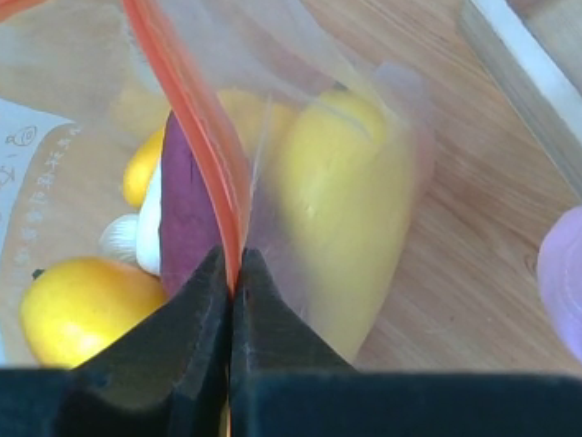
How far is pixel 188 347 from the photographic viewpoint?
88 mm

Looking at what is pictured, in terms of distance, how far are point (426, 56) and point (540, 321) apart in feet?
0.557

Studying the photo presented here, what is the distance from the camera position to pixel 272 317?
3.93 inches

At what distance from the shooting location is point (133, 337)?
3.59 inches

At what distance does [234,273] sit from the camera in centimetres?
12.6

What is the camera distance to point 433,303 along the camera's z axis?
0.375 m

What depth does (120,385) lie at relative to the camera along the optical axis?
0.073m

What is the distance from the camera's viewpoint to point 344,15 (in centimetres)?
40.7

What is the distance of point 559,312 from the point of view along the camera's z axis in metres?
0.192

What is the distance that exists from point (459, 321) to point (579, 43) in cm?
17.9

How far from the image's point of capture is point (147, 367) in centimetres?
8.0

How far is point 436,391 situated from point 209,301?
0.077 m

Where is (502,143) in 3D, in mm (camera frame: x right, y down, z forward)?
(125, -45, 382)

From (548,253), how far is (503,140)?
0.635ft

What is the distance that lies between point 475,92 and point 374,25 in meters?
0.077

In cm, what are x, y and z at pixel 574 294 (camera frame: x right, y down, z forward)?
(7.9, 2.1, 18.2)

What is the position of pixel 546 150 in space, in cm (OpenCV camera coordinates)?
(14.9, -4.0, 37.6)

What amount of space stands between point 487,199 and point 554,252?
18.4 cm
